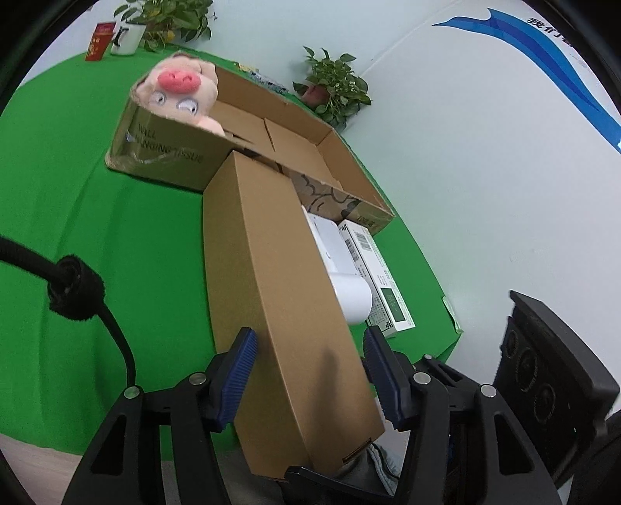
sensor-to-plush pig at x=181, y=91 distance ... 6.2 in.
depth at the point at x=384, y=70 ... 36.6 in.
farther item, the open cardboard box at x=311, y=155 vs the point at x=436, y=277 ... The point at x=436, y=277.
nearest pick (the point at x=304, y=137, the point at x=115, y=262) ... The point at x=115, y=262.
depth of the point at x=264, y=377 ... 4.6 in.
